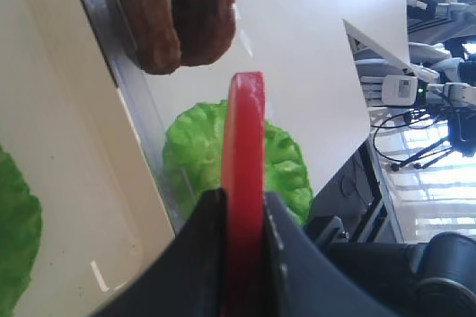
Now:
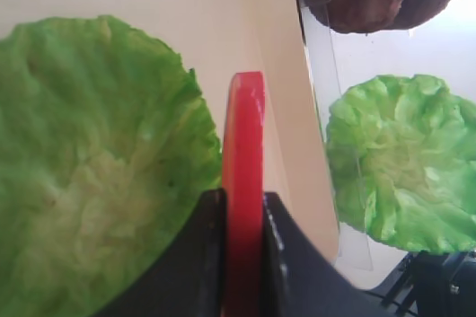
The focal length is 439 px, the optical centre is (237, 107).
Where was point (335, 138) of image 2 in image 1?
[172, 160]
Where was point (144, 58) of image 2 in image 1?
out of view
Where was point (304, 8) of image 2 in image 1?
[119, 56]
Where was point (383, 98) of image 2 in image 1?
[204, 121]
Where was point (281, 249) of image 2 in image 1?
on the gripper
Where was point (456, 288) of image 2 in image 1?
hidden
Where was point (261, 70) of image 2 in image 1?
[85, 114]
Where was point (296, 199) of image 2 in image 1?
[137, 219]
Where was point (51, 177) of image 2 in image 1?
out of view
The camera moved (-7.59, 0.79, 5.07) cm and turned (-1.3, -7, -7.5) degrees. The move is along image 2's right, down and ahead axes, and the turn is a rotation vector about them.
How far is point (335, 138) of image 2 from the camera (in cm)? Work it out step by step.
Match in image 1: (172, 160)
Lens distortion: small
With the camera's turn undone = (172, 160) rotated by (1.3, 7, 7.5) degrees = (220, 144)
Shift in x = 220 − 335 = -115 px
Pixels from centre = 220 − 237 = -17 px
Depth = (focal length × move right − pixels from centre × move ahead) / shift = (439 × (-7.59) − (-17) × 5.07) / (-115) = (-3332.01 − (-86.19)) / (-115) = -3245.82 / (-115) = 28.2 cm
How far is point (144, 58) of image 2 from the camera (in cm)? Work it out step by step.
Match in image 1: out of view, so can't triangulate
Depth by eye ≈ 16.8 cm
